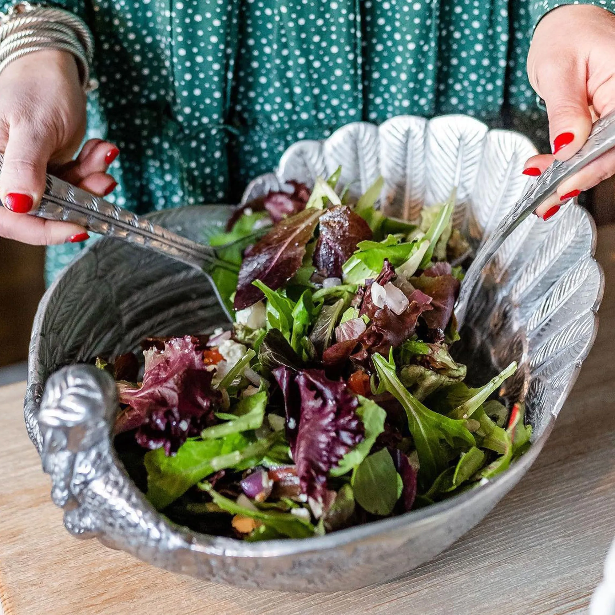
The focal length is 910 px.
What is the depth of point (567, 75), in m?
0.569
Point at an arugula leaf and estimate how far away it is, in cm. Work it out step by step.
Position in the image: (423, 424)
Opposite edges: (375, 354), (448, 461)
Size in pixels = √((448 - 375)² + (461 - 354)²) = 130 px
Real size ≈ 7.0 cm
Distance = focal length · real size / size in pixels = 910 · 7.0 / 130 = 49.0 cm
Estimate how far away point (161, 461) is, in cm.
47.0
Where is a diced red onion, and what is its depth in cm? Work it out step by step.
Position in the image: (388, 297)
Opposite edges: (370, 287), (407, 307)
Size in pixels = √((407 - 370)² + (307 - 287)²) = 42 px
Real size ≈ 2.4 cm
Distance = focal length · real size / size in pixels = 910 · 2.4 / 42 = 52.0 cm
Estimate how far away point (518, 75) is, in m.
0.713
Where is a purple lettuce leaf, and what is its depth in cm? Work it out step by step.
Position in the image: (319, 426)
Opposite edges: (314, 369), (325, 502)
Size in pixels = √((325 - 314)² + (502 - 369)²) = 133 px
Real size ≈ 6.7 cm
Distance = focal length · real size / size in pixels = 910 · 6.7 / 133 = 45.8 cm
